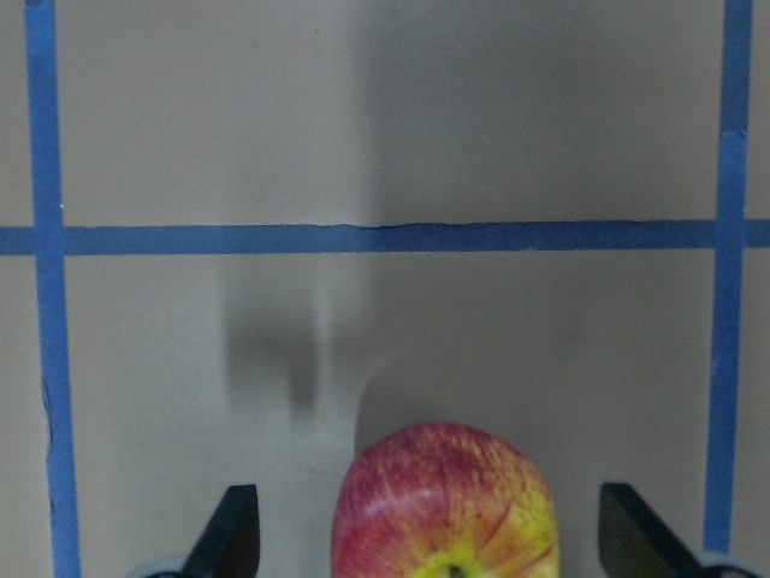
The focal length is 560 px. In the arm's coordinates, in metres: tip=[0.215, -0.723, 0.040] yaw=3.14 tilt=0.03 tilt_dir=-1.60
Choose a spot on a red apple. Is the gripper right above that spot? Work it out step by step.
Red apple: at (439, 500)
Spot straight below the gripper: (431, 491)
Error right in the image ≈ 0.001 m
Error up in the image ≈ 0.006 m
Image right, in the arm's axes = (cos(yaw), sin(yaw)) = (cos(3.14), sin(3.14)) = (-1.000, 0.002)
Image up, in the arm's axes = (-sin(yaw), cos(yaw)) = (-0.002, -1.000)
Move = error right * image right + error up * image up = 0.001 * (-1.000, 0.002) + 0.006 * (-0.002, -1.000) = (-0.001, -0.006) m
Goal = tip + move = (0.215, -0.723) + (-0.001, -0.006) = (0.214, -0.729) m
Length of the move = sqrt((-0.001)^2 + (-0.006)^2) = 0.006 m
Lined up (within 0.02 m)? 0.006 < 0.02, so yes
